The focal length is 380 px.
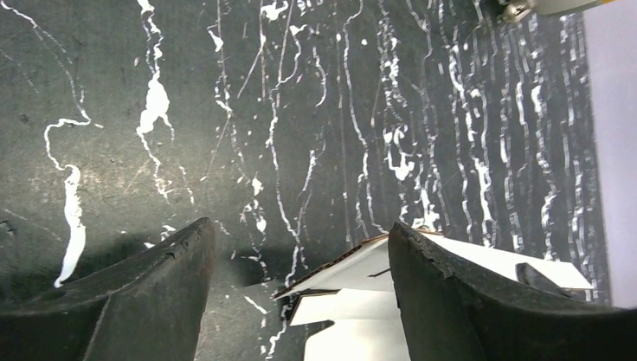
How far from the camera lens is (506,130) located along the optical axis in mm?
428

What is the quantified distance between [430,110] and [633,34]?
0.552 meters

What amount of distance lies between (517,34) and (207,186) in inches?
17.73

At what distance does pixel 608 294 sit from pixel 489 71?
0.466 meters

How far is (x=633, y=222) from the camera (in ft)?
2.063

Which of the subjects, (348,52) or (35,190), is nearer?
(35,190)

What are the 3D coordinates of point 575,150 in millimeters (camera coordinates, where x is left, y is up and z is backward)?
(-388, 46, -572)

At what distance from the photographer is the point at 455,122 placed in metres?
0.358

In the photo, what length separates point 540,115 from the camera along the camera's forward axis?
49.4 centimetres

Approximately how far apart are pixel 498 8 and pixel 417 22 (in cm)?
17.6

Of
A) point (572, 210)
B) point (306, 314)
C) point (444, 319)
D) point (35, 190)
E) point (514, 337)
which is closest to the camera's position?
point (514, 337)

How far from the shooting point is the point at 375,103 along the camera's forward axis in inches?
11.25

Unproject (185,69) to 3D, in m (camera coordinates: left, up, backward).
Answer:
(0.069, 0.058, -0.193)

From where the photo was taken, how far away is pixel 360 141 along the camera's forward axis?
272 mm

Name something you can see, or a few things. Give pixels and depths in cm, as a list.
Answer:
- paper box (353,332): 24.8 cm

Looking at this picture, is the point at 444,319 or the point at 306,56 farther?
the point at 306,56

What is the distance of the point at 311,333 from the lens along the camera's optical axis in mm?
228

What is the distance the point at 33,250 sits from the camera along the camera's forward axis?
0.145 metres
